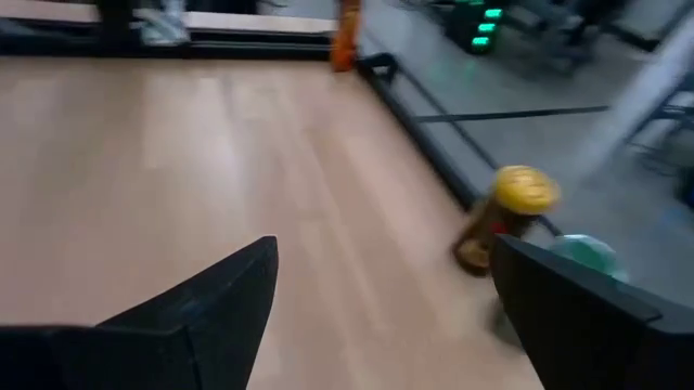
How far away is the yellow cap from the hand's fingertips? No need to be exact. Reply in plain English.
About 0.22 metres.
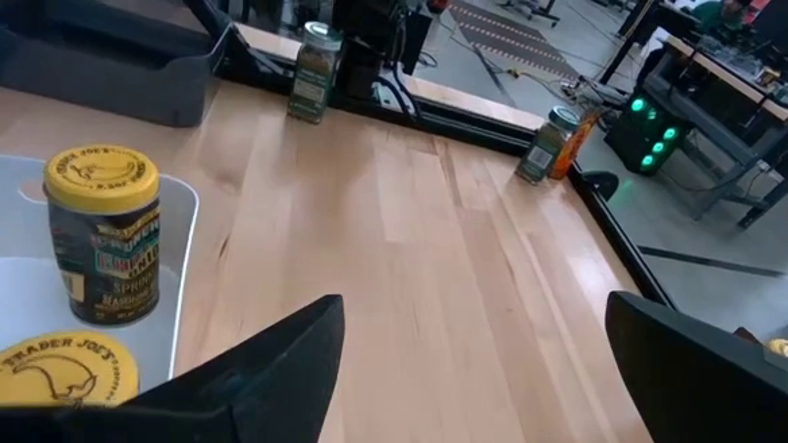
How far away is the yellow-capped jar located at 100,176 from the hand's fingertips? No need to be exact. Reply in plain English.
About 0.22 metres.
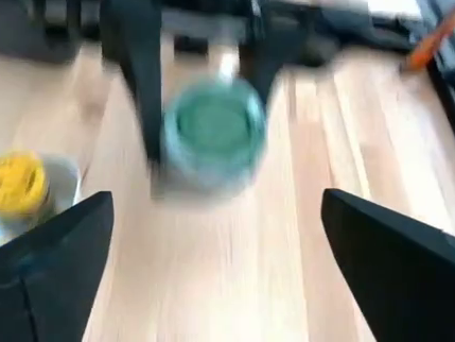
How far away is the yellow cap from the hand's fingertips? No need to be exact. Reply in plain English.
About 0.19 metres.
